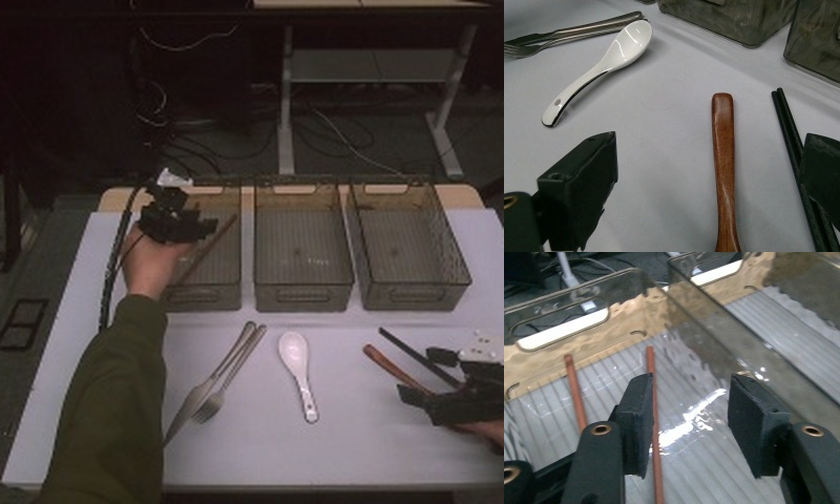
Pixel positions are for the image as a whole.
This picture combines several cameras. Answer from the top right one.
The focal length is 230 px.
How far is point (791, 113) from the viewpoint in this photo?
15.3cm

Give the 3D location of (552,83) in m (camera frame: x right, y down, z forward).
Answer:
(-0.117, -0.042, 0.229)

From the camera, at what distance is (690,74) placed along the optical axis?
201 millimetres

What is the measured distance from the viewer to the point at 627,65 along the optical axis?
22.5cm

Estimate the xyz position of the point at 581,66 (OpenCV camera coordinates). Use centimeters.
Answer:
(-9.3, -6.1, 23.9)

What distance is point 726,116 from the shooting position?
15.7 cm

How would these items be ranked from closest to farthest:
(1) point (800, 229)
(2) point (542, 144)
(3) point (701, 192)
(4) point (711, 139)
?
(1) point (800, 229)
(3) point (701, 192)
(4) point (711, 139)
(2) point (542, 144)

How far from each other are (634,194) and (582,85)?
0.110 metres

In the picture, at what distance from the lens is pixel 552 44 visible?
27.8cm

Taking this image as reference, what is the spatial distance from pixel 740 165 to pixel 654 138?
0.062 m

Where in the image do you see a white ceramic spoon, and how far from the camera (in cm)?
(605, 60), 21.9 cm

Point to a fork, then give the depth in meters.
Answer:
(527, 50), 0.275 meters

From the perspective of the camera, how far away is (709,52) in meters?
0.216

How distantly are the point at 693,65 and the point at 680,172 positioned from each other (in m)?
0.108

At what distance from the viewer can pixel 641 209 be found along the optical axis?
0.132 metres

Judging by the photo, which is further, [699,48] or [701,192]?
[699,48]

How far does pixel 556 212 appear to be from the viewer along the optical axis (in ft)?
0.195

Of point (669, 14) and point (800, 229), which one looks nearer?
point (800, 229)

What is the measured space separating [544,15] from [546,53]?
11.3 centimetres

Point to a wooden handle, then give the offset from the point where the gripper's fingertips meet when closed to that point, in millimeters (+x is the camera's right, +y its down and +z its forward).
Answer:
[722, 142], offset (17, 2, 32)
